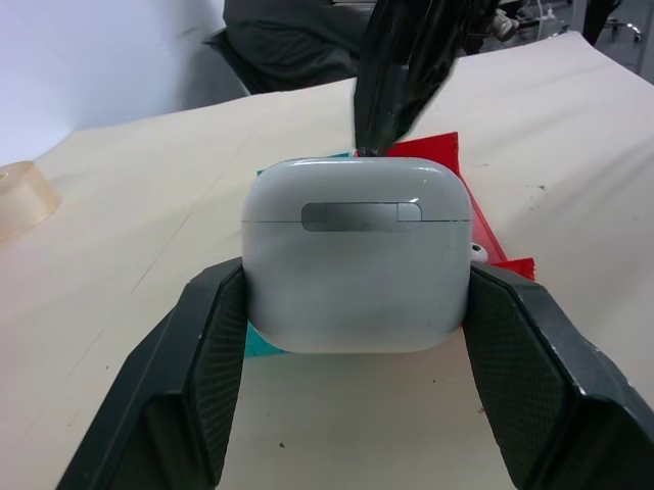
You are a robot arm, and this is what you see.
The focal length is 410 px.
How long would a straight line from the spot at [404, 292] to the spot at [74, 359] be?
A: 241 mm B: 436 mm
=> A: 241 mm
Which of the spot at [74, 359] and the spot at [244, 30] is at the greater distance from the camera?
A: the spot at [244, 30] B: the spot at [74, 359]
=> A: the spot at [244, 30]
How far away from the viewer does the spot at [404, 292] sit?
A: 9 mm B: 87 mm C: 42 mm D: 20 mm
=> B: 87 mm
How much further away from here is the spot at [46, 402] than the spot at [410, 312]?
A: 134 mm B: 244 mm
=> A: 134 mm
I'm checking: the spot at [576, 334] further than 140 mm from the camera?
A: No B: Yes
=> A: No
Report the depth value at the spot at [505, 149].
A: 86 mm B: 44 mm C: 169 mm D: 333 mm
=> D: 333 mm
